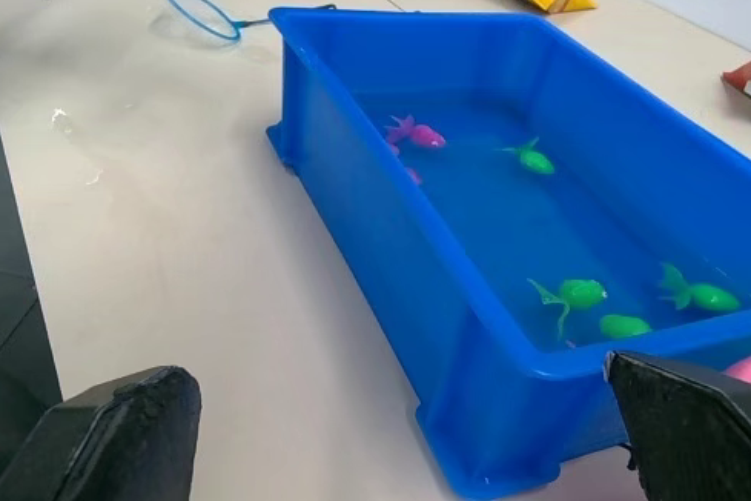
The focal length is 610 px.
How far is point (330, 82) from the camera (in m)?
0.29
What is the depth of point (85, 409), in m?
0.07
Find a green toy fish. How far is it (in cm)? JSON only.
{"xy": [529, 155], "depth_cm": 39.9}
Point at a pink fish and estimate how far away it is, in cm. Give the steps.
Location: (420, 136)
Edge pixels: (386, 128), (439, 134)
Apparent span = √((439 − 386)² + (134 − 128)²) = 53 px
True span ≈ 3.5 cm
Distance = focal length × true span / apparent span = 610 × 3.5 / 53 = 40.3 cm
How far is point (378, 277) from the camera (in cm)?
28.4
